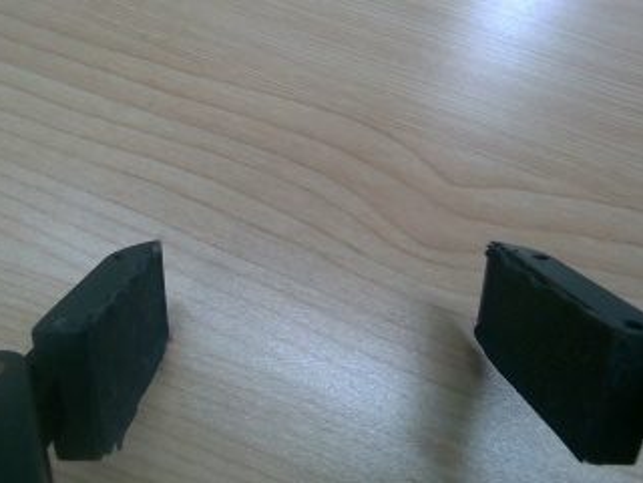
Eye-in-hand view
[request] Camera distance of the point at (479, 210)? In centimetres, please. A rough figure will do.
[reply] Its depth is about 13 centimetres.
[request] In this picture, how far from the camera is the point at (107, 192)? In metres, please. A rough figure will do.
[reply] Roughly 0.12 metres from the viewpoint.
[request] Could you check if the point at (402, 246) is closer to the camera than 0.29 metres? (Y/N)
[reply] Y
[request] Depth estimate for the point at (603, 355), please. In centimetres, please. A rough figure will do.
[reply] Roughly 7 centimetres from the viewpoint.
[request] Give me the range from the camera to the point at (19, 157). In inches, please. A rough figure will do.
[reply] Somewhere near 5 inches.
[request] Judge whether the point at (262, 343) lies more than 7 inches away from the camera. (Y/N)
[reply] N
